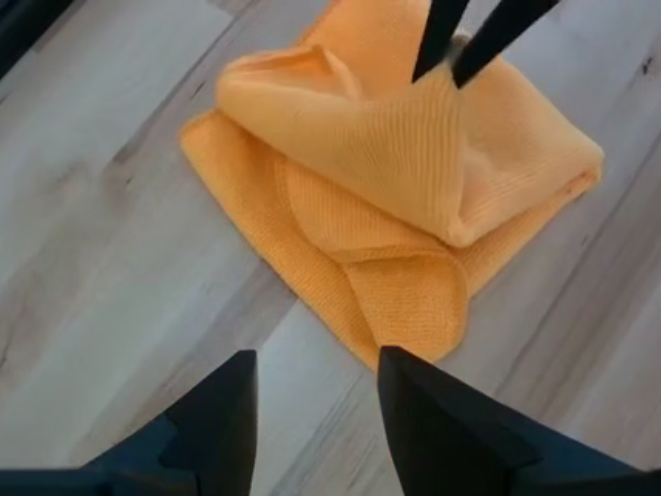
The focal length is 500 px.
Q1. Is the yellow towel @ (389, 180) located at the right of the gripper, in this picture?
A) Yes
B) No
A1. A

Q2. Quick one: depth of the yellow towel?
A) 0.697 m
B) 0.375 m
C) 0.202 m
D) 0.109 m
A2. C

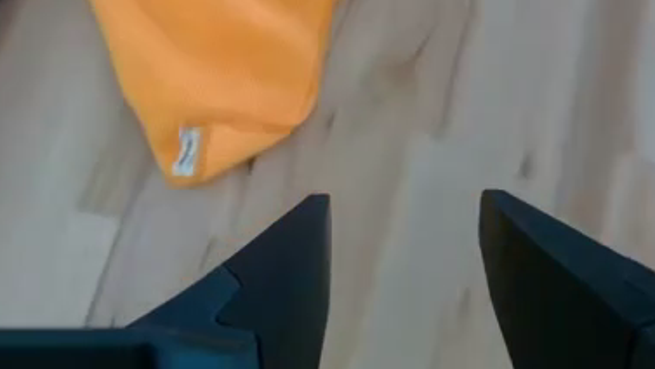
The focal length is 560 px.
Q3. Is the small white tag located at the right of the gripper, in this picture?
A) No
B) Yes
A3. A

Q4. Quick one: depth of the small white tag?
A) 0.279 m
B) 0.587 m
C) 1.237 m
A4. A

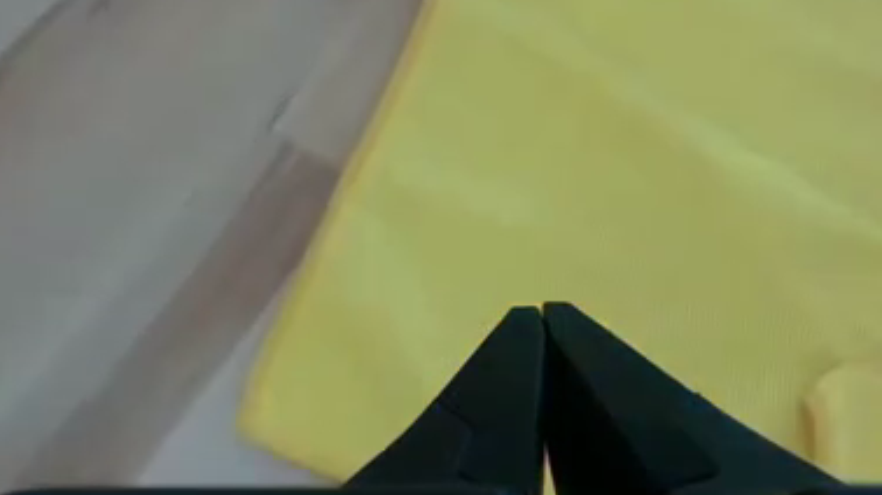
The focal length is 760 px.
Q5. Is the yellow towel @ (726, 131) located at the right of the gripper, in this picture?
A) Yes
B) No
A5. A

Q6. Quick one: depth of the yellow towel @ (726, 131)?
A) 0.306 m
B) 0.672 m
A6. A

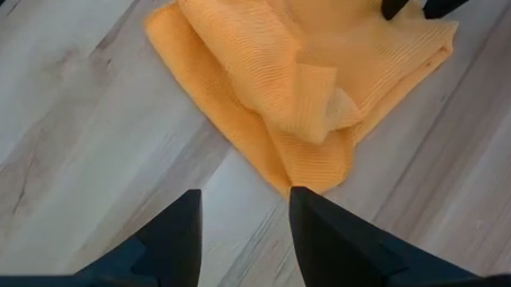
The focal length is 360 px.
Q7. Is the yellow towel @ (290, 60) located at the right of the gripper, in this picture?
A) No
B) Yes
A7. B

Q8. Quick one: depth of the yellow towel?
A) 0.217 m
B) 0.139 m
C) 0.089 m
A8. A

